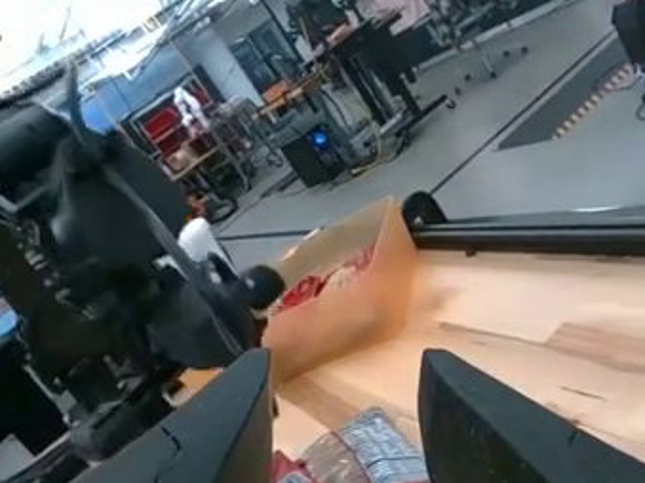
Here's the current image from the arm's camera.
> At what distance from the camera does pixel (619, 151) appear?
2.77 meters
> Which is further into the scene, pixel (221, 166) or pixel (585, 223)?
pixel (221, 166)
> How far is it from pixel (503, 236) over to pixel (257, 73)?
4.77 meters
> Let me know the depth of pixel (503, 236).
0.60 meters
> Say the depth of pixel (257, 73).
5.11 meters
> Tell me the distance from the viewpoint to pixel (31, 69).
4.66 meters
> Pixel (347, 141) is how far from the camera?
4.92 meters
